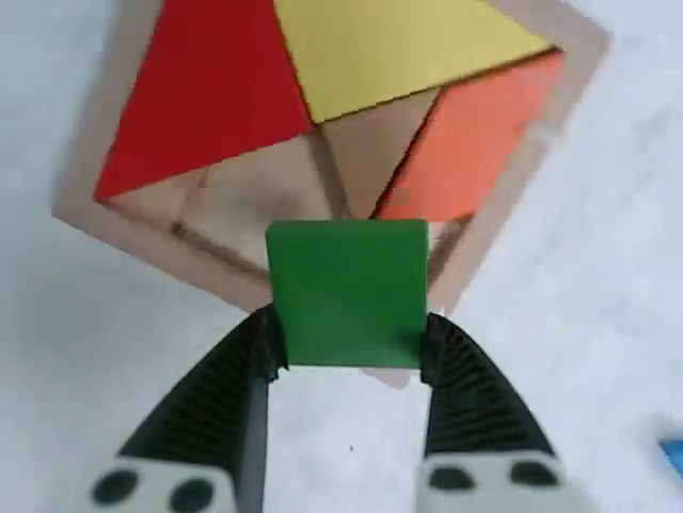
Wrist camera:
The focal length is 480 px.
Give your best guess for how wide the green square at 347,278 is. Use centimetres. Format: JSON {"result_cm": 3.6}
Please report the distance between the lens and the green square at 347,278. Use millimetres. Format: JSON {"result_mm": 110}
